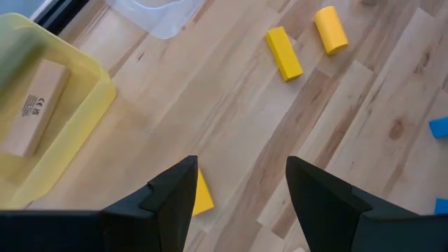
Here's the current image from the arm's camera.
The small yellow block located at x=277, y=38 — how long is it? (Unit: centimetres) 7.6 centimetres.
What is the distance between the camera and the small yellow block located at x=277, y=38? (Unit: centimetres) 31.8 centimetres.
I'm curious how wide the small yellow block located at x=277, y=38 is. (Unit: centimetres) 2.6 centimetres.
